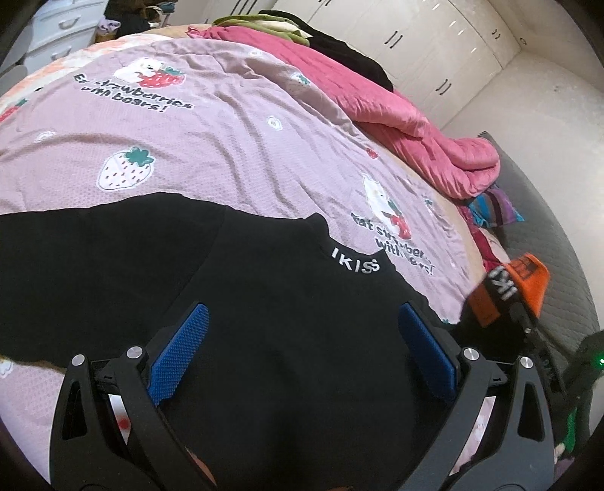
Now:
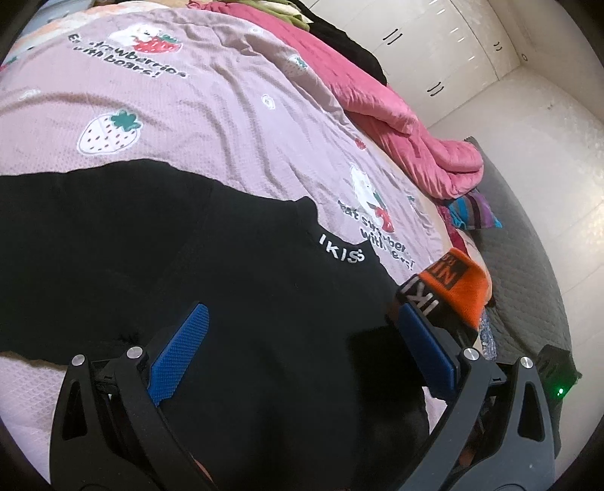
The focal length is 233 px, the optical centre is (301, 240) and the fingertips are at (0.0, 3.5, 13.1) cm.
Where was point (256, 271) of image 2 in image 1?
[268, 287]
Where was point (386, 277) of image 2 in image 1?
[403, 284]
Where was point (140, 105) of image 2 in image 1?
[151, 140]
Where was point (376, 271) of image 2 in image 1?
[393, 279]
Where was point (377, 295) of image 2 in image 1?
[394, 302]
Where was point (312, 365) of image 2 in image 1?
[326, 371]
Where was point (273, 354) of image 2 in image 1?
[285, 361]
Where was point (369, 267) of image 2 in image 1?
[384, 276]
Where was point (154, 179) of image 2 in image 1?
[169, 209]
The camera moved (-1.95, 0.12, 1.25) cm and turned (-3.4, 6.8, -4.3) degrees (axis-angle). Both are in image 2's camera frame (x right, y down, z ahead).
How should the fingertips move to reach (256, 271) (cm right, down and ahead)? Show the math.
In image 1: (268, 287)
Lens distortion: small
Corrected for the turn = (268, 287) rotated by (3.4, -6.8, 4.3) degrees = (237, 270)
Disparity in x = 237 - 256 = -19 px
Pixels from centre = 237 - 301 = -64 px
Depth = (focal length * move right - pixels from centre * move ahead) / disparity = (233 * (-1.95) - (-64) * 1.25) / (-19) = (-454.35 - (-80)) / (-19) = -374.35 / (-19) = 19.7 cm
Right of the camera = (x - centre x) * depth / focal length = (256 - 301) * 19.7 / 233 = -3.8 cm
Down from the camera = (y - centre y) * depth / focal length = (271 - 240) * 19.7 / 233 = 2.6 cm
From the fingertips = (right, down, depth) - fingertips = (-3.8, 2.6, 19.7) - (0.0, 3.5, 13.1) = (-3.8, -0.9, 6.6) cm
If I closed now, would that point be between the fingertips? no
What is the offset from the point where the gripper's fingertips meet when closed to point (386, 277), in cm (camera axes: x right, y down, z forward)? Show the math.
In image 1: (403, 284)
Lens distortion: too large to triangulate
Depth: about 35.6 cm
Right of the camera: about 13.7 cm
Down from the camera: about 6.0 cm
From the fingertips = (right, down, depth) - fingertips = (13.7, 6.0, 35.6) - (0.0, 3.5, 13.1) = (13.7, 2.5, 22.5) cm
If I closed now, would that point be between the fingertips? no
